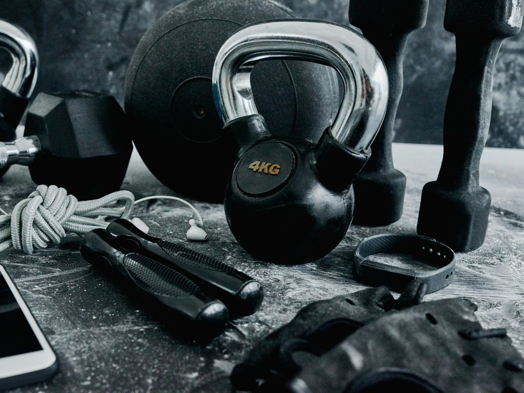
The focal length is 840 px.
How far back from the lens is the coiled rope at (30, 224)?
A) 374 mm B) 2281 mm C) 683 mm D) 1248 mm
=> C
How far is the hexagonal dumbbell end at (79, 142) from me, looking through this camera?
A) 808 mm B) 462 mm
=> A
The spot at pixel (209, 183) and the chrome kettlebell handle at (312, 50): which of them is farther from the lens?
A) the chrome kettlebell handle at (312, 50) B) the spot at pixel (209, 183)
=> B
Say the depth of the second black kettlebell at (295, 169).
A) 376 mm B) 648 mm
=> B
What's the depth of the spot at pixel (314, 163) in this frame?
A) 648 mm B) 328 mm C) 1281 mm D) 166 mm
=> A
